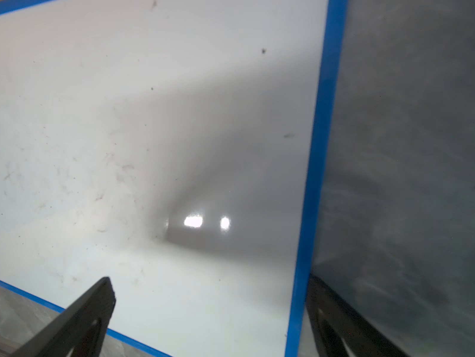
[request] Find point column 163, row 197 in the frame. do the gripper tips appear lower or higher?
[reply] In the frame, the gripper tips appear lower than point column 163, row 197.
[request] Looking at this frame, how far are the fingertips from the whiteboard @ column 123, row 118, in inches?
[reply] The fingertips are 4 in from the whiteboard.
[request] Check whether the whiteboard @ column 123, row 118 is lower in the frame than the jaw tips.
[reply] No.
